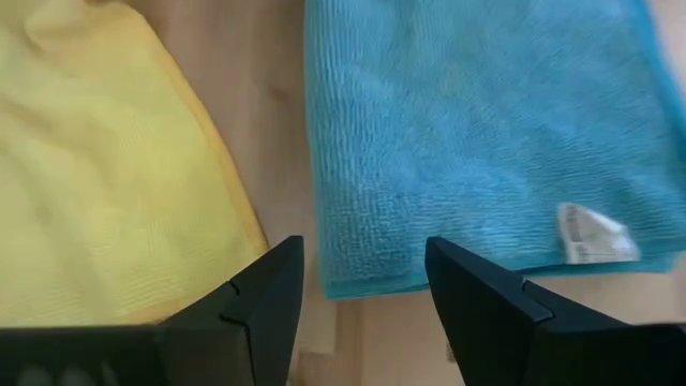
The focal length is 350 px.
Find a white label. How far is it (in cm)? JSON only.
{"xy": [593, 234], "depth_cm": 11.9}
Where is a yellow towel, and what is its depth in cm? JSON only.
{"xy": [107, 183], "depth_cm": 14.0}
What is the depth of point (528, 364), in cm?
6.2
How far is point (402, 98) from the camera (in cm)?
13.2
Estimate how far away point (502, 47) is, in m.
0.140
